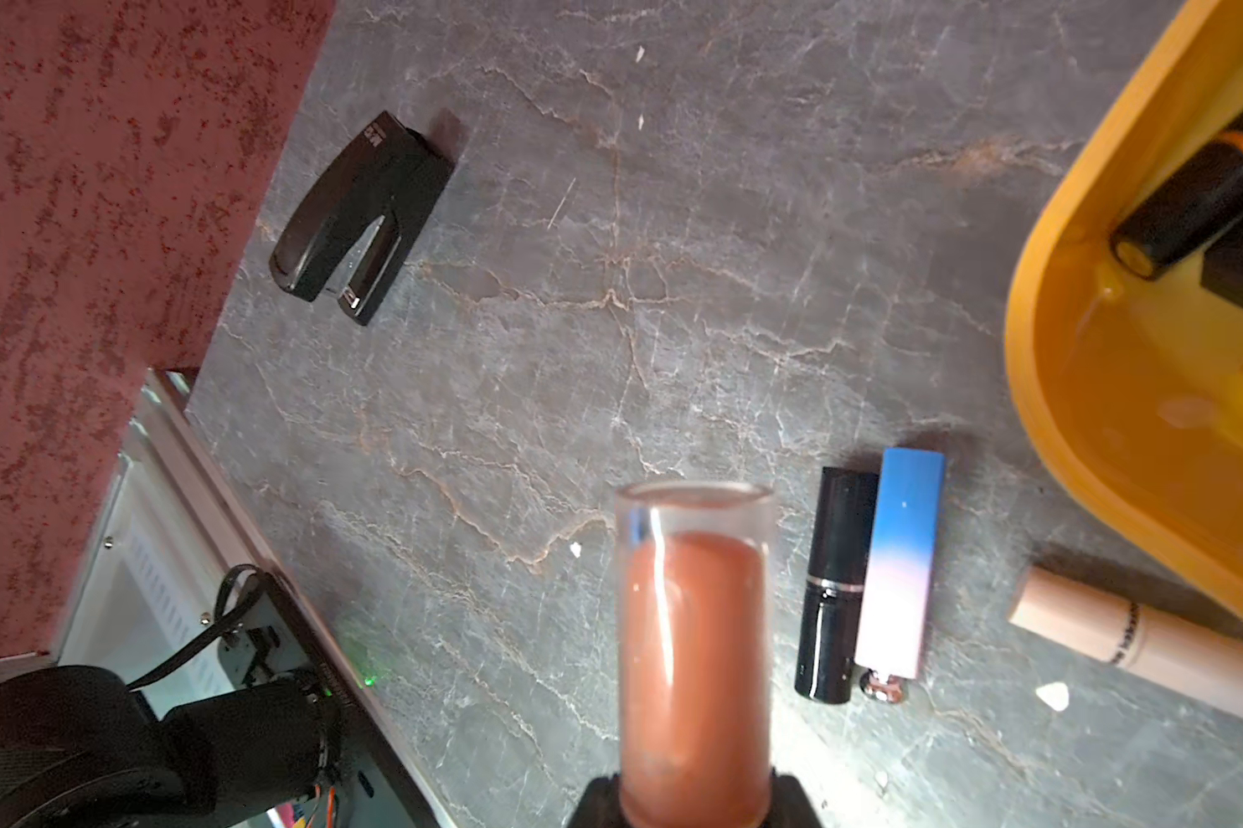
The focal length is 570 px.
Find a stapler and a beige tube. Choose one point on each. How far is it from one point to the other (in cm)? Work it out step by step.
Stapler: pixel (356, 222), depth ≈ 29.1 cm
Beige tube: pixel (1157, 647), depth ≈ 15.6 cm
Difference across the image ≈ 34.6 cm
Depth difference = 29.1 - 15.6 = 13.5 cm
Distance = sqrt(difference across the image^2 + depth difference^2) = sqrt(34.6^2 + 13.5^2) = 37.1 cm
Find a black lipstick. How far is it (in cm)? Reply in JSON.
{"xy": [833, 582], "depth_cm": 19.3}
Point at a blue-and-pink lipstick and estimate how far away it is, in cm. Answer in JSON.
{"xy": [903, 564], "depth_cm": 18.3}
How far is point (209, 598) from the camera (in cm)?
39.5
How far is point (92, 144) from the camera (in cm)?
35.4
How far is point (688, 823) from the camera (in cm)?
7.5
